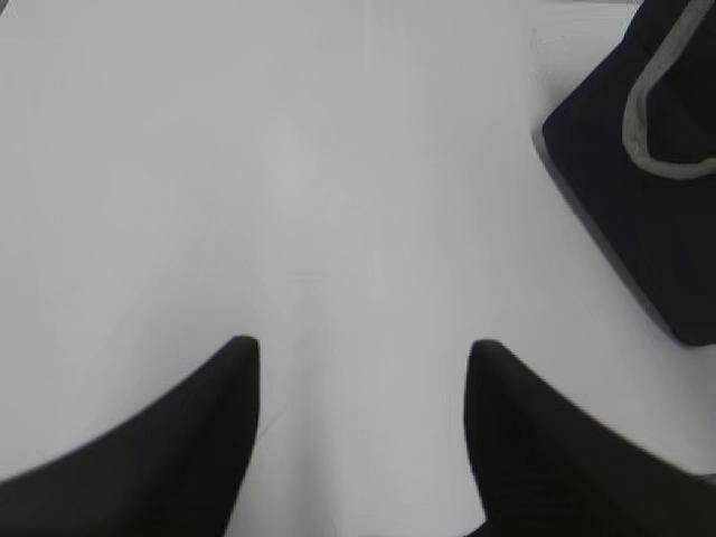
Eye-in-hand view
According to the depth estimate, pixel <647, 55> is 0.381m from the camera.
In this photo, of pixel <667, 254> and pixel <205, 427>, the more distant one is pixel <667, 254>.
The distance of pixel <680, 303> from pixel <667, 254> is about 0.038m.
